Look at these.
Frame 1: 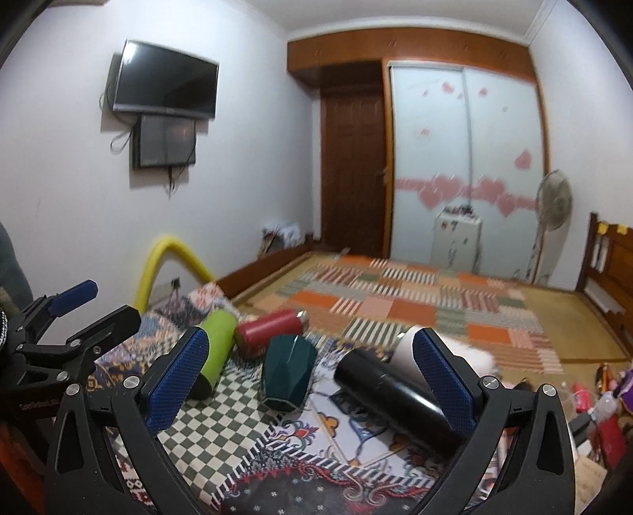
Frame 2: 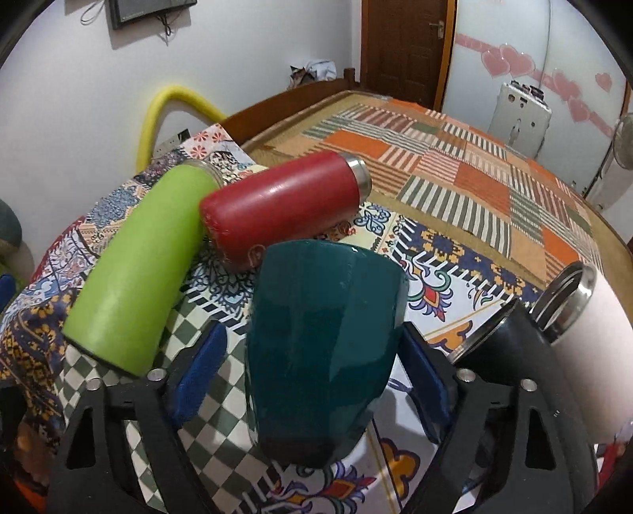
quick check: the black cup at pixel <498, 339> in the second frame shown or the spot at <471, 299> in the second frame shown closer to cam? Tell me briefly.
The closer one is the black cup at pixel <498, 339> in the second frame shown.
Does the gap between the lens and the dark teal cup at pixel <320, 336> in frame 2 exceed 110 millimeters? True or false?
false
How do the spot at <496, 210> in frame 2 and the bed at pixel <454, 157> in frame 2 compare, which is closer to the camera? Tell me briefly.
The spot at <496, 210> in frame 2, by the look of it.
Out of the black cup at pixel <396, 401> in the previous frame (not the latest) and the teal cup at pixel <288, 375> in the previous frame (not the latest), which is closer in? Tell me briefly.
The black cup, it seems.
